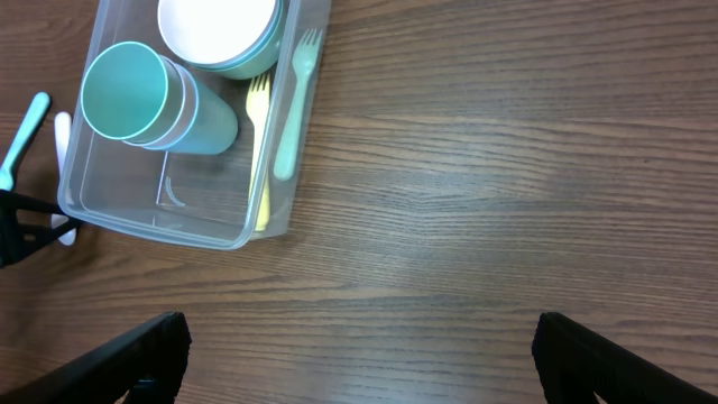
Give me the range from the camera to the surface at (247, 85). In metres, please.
Somewhere near 0.388 m.
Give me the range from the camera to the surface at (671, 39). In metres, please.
Somewhere near 0.304 m.
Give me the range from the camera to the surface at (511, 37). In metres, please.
Somewhere near 0.334 m.
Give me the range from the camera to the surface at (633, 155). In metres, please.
Somewhere near 0.302 m.
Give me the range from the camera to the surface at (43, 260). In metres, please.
Somewhere near 0.429 m.
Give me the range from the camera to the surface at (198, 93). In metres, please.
Somewhere near 0.298 m.
